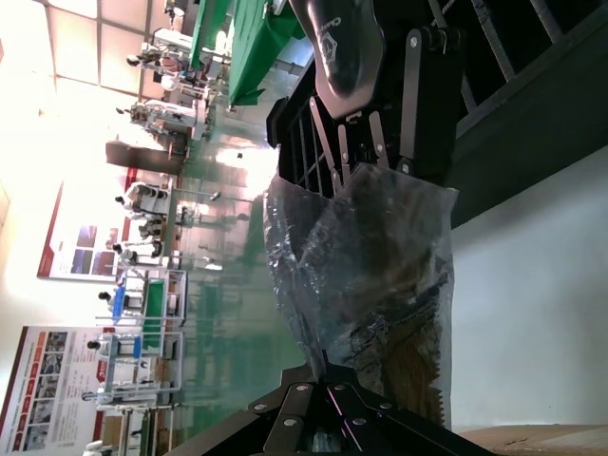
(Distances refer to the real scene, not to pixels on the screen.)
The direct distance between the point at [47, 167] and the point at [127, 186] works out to 1.51 metres.
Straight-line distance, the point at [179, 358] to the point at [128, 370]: 0.86 metres.
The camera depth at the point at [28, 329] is 6.34 metres.
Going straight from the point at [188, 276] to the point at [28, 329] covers 2.79 metres.
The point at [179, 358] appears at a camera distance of 6.19 metres.
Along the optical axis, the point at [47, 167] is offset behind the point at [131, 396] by 1.43 metres.
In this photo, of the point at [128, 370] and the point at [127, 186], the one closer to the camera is the point at [128, 370].
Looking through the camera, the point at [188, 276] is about 6.83 metres away.
